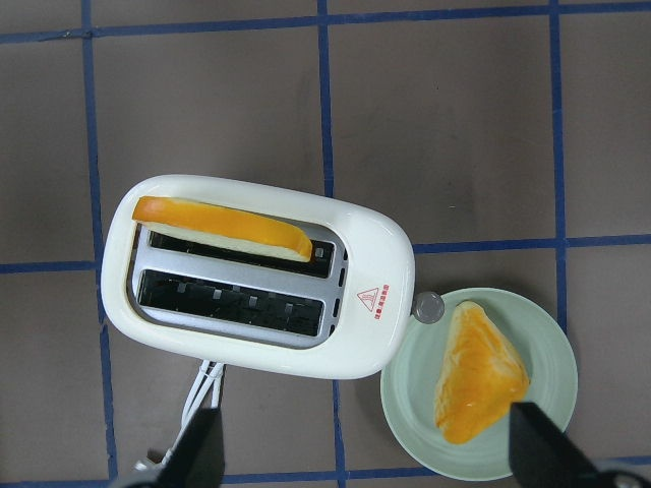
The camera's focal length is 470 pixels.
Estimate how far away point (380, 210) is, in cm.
49.4
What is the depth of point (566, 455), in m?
0.113
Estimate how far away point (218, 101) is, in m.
0.489
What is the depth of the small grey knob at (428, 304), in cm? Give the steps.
True size ≈ 2.3 cm
Edge pixels: (428, 292), (428, 323)
Apparent size = 323 − 292 = 31 px
Depth = focal length × true size / apparent size = 470 × 2.3 / 31 = 34.9 cm
